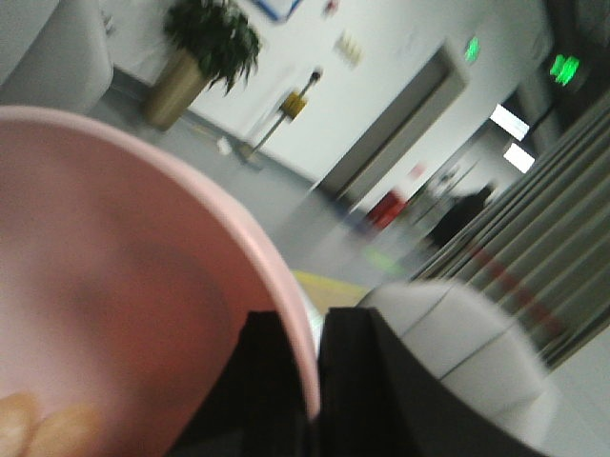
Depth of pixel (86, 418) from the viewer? Approximately 0.152 metres.
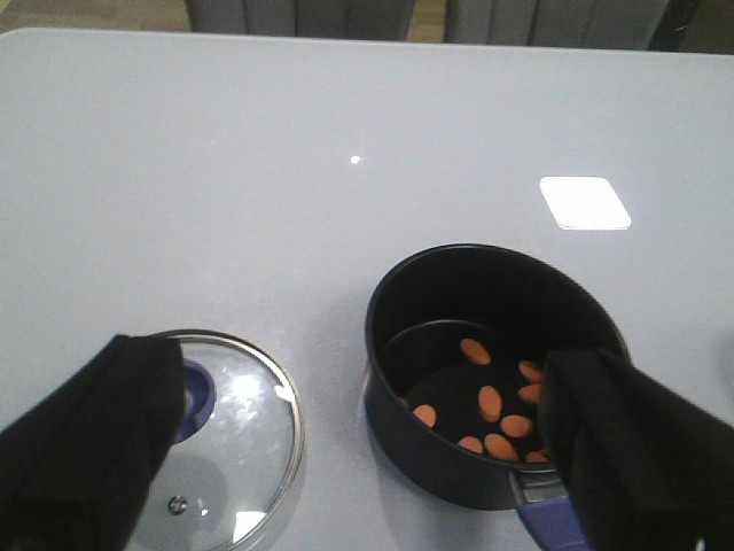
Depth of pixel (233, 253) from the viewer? Approximately 0.505 metres.
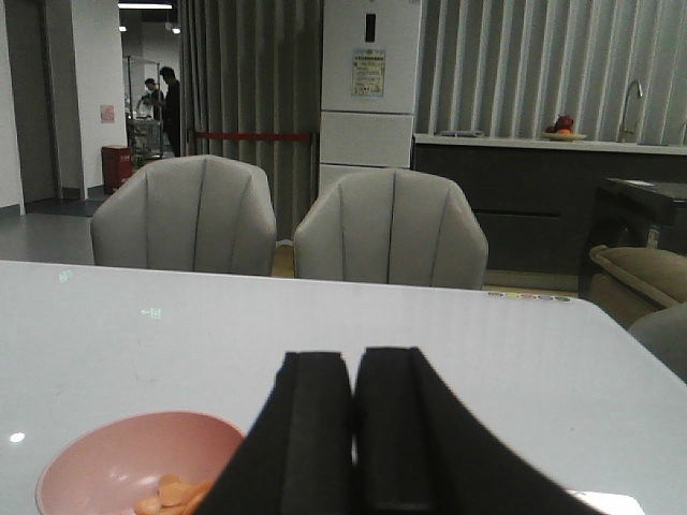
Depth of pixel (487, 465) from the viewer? Approximately 0.075 metres.
